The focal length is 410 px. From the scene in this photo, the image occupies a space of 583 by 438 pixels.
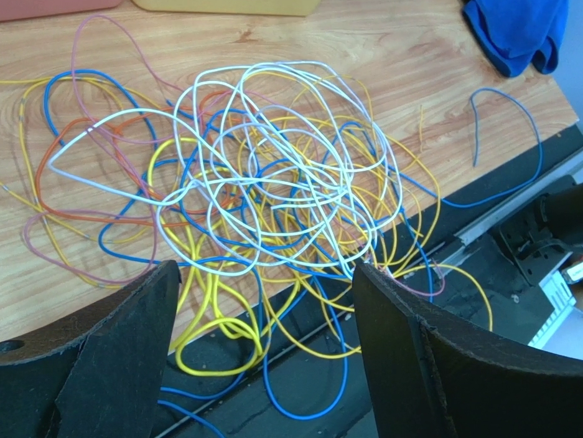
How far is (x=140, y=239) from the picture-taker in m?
0.245

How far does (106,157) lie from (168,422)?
16.4cm

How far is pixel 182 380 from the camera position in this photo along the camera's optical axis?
0.232 meters

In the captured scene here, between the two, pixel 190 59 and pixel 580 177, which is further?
pixel 580 177

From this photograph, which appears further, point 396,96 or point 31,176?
point 396,96

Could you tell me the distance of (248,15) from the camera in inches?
14.09

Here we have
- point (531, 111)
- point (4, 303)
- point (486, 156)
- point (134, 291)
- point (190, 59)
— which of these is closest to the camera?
point (134, 291)

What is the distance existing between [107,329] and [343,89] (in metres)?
0.350

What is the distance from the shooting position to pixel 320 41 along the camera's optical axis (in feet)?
1.295

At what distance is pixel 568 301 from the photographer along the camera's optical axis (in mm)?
440

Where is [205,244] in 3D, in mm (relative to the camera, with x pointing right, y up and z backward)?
(-58, -17, -265)

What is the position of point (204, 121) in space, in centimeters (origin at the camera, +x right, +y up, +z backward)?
(-6.5, 7.2, -29.7)

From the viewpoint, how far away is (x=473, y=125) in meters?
0.477

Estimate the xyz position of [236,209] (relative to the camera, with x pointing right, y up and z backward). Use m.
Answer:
(-0.038, 0.007, -0.270)

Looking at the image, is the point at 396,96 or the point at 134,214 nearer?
the point at 134,214

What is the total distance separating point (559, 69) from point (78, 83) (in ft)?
2.299

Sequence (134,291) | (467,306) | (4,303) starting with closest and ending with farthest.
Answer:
(134,291)
(4,303)
(467,306)

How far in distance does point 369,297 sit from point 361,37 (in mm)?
375

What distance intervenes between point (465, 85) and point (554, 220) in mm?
186

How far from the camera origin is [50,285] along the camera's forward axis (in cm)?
21.3

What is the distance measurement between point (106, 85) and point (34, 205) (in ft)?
0.330

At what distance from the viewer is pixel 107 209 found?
0.242 metres

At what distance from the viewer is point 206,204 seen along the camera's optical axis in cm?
27.5
